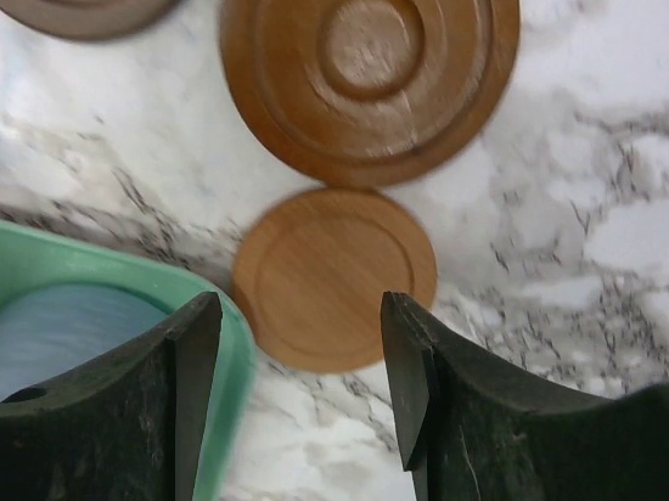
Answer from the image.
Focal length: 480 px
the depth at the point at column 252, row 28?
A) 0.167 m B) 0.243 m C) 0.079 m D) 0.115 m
A
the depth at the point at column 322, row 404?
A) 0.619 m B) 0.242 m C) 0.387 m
B
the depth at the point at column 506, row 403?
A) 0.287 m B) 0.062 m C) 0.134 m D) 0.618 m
B
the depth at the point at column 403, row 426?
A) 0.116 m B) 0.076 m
A
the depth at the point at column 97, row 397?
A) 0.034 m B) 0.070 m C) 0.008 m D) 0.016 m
B
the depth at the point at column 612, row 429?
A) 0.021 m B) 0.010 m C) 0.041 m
C
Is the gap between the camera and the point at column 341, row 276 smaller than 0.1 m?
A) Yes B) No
B
